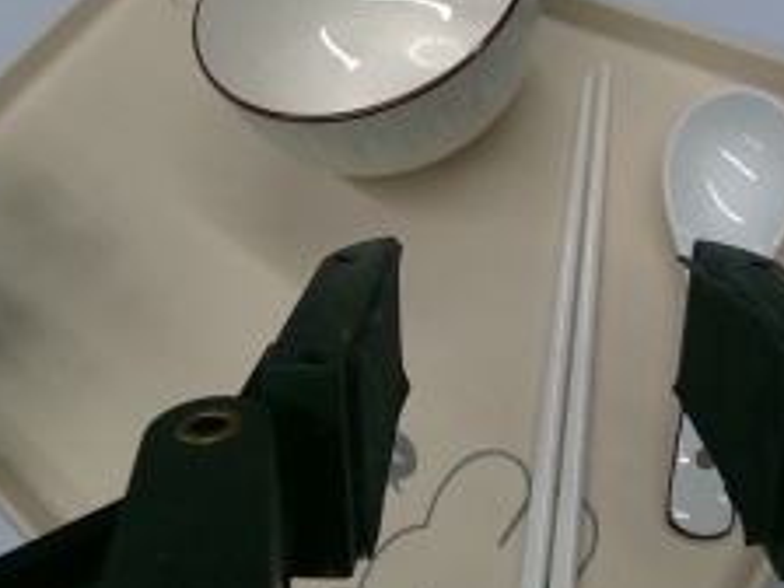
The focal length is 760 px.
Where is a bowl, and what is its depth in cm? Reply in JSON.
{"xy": [362, 29], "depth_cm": 29.2}
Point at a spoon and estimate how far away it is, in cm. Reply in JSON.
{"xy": [733, 152], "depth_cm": 23.8}
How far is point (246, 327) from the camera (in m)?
0.27
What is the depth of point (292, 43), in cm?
28.2
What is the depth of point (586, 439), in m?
0.22
